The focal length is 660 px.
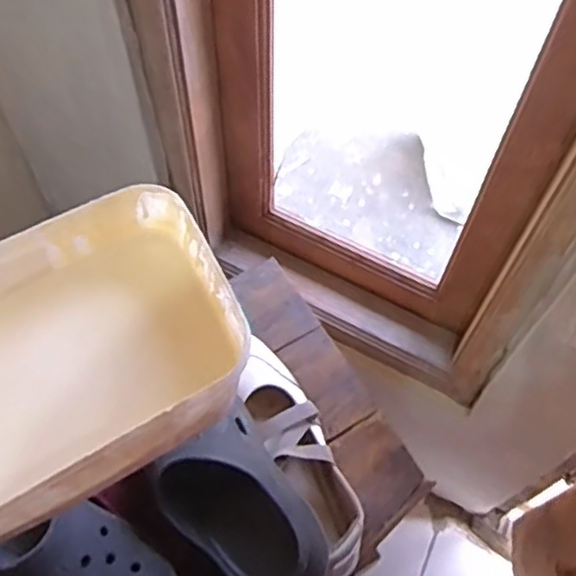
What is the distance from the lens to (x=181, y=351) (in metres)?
0.39

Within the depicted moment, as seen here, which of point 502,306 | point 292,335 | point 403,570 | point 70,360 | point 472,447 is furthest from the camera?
point 403,570

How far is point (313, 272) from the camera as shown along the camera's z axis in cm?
97.8

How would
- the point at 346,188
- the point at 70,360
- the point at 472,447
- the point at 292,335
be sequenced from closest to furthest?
the point at 70,360 < the point at 292,335 < the point at 472,447 < the point at 346,188

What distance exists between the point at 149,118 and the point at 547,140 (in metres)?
0.43

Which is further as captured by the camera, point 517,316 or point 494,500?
point 494,500

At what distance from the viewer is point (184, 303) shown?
404 mm

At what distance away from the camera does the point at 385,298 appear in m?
0.94

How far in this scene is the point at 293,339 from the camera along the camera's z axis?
77.9cm

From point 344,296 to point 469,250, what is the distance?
25.0 centimetres

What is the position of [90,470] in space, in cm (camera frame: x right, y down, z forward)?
(-9.7, 8.7, 33.5)

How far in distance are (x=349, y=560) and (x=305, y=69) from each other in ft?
4.01

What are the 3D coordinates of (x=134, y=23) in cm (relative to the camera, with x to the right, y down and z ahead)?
(-15.3, -26.1, 62.1)

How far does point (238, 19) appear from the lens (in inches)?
26.47

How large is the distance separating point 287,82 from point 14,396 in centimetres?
133.1

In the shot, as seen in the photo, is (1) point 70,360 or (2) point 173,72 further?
(2) point 173,72

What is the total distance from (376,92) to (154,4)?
1.07m

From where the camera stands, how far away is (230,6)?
65.6 centimetres

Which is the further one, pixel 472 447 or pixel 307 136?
pixel 307 136

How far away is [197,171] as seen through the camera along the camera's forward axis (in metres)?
0.81

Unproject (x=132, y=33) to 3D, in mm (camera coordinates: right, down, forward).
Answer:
(-158, -258, 637)

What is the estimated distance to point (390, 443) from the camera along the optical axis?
2.363ft

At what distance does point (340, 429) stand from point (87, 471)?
433 millimetres
